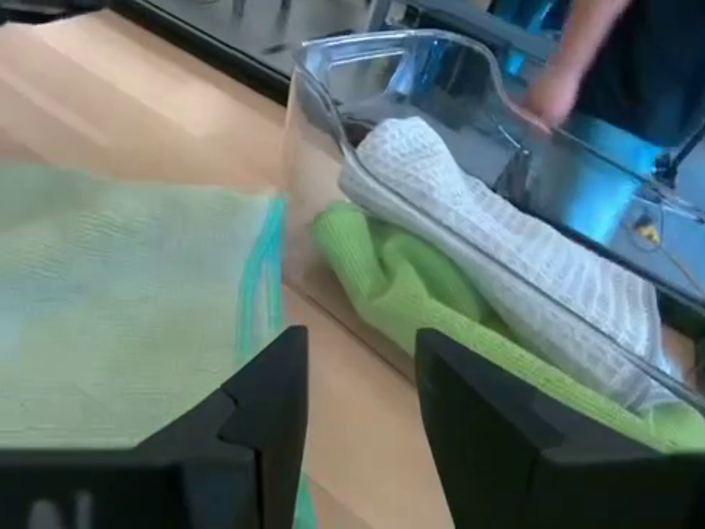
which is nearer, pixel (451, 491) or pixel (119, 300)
pixel (451, 491)

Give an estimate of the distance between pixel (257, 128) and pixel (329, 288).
Around 19.2 centimeters.

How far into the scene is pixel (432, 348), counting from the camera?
The camera is 8.9 centimeters from pixel (432, 348).

